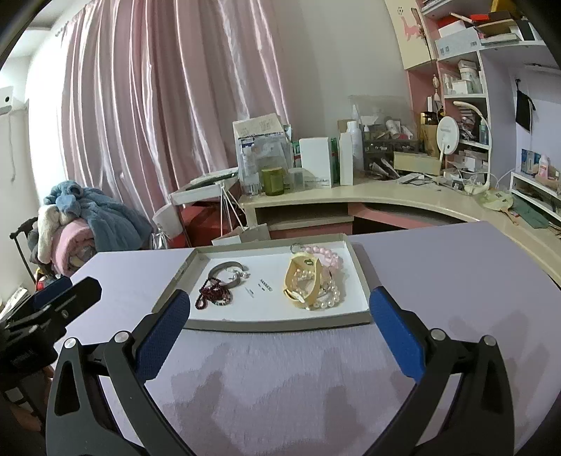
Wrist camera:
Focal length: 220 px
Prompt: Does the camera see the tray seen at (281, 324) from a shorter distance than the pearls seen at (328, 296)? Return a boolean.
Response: true

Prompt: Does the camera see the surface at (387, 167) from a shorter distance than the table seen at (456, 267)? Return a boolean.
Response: false

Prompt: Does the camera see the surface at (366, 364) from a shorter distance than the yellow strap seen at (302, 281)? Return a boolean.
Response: true

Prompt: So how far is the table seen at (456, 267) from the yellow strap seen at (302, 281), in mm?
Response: approximately 265mm

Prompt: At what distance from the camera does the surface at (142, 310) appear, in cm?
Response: approximately 29.3cm

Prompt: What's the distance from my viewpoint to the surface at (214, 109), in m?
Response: approximately 0.896m

